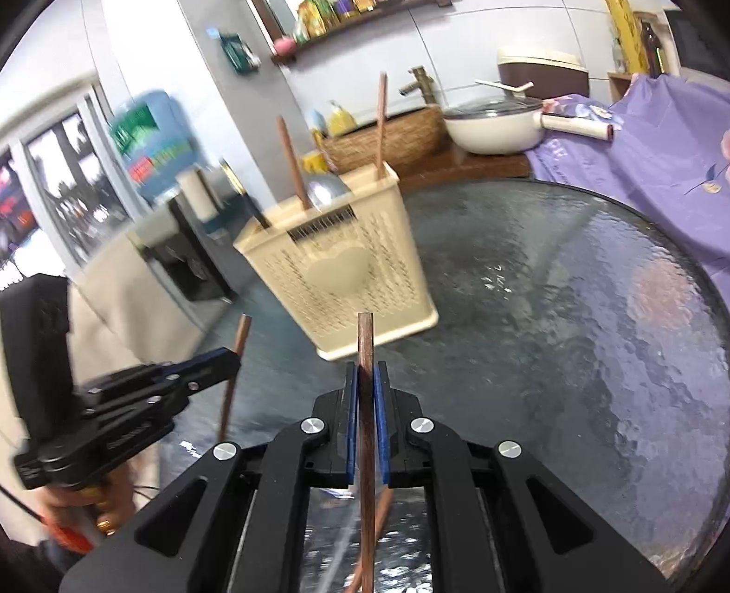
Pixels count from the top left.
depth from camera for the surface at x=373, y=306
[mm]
The camera is 272mm from the surface at x=373, y=306.

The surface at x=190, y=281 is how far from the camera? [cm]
Its depth is about 97.1cm.

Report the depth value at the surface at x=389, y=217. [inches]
That's 8.5in.

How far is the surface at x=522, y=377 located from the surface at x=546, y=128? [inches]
Roughly 24.3in in a straight line.

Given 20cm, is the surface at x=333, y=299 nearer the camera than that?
no

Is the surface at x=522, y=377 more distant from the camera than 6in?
yes

